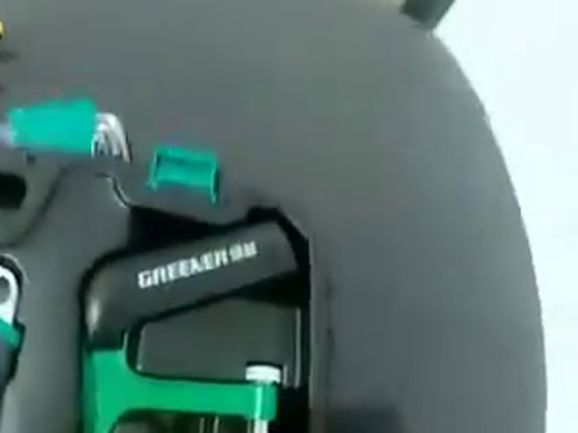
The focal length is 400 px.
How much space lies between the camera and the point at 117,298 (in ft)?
0.45

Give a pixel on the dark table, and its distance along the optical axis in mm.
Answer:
(338, 79), 346 mm

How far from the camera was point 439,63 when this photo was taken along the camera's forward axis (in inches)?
19.01

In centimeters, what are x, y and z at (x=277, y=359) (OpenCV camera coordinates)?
(-0.3, 5.7, 15.7)

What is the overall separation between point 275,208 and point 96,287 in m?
0.09

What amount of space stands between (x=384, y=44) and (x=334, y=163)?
0.795ft

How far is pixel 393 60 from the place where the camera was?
42.2 centimetres

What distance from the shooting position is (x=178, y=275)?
0.501ft

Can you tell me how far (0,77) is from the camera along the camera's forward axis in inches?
8.25

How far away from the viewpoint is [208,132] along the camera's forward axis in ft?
0.81

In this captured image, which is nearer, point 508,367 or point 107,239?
point 107,239

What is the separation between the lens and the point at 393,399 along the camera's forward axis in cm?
19.9

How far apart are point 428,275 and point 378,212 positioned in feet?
0.18

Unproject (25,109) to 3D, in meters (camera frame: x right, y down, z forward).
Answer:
(-0.149, -0.069, 0.195)

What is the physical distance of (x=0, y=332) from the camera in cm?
11.1

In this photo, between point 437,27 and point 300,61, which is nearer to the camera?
point 300,61

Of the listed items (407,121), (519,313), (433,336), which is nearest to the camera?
(433,336)

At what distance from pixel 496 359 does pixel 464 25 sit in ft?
1.57
